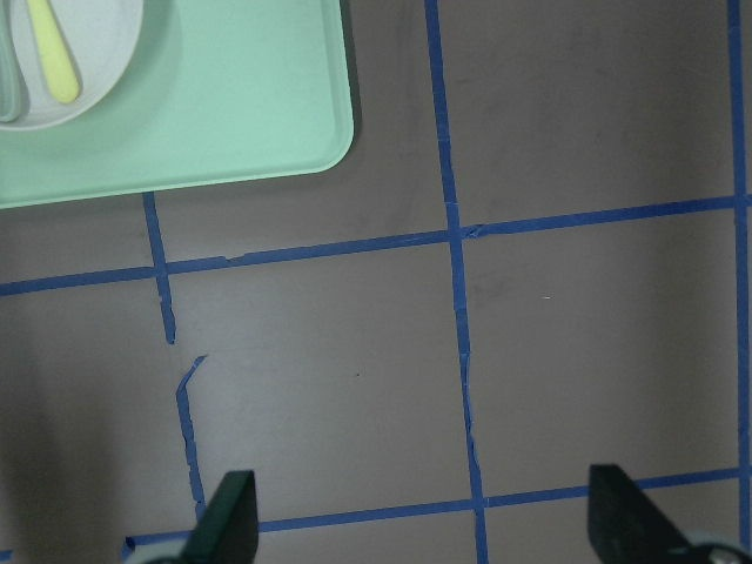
**Question:** The plate at (100, 29): how far in front of the fingers, along the direction the hand points? Roughly is fine. Say it as you would aloud.
**Answer:** two hundred eighty-one millimetres

**Question:** According to the camera on the gripper, do we move up or down to point at the plate at (100, 29)?
**Answer:** up

**Question:** Q: lateral offset of the plate at (100, 29) from the end effector's fingertips. Roughly is fine. Say it as you would aloud.
**Answer:** two hundred twenty-nine millimetres to the left

